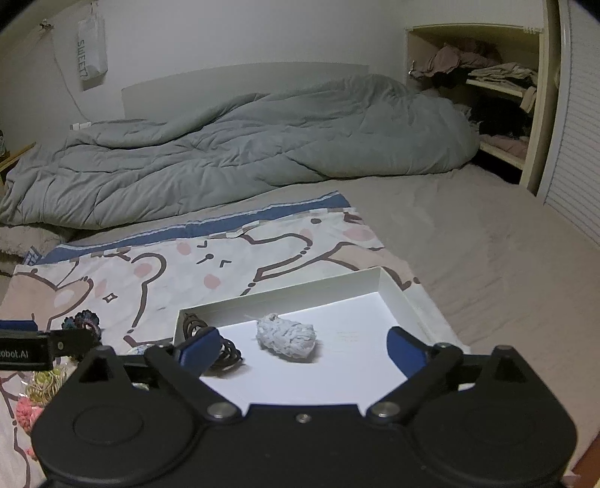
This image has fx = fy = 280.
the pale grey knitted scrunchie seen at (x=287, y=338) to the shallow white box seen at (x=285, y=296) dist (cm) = 7.9
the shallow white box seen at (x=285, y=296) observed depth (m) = 0.401
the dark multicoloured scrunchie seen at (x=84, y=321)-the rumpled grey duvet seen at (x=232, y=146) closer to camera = dark multicoloured scrunchie
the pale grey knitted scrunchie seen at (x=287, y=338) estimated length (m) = 0.079
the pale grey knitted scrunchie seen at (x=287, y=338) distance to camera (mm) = 334
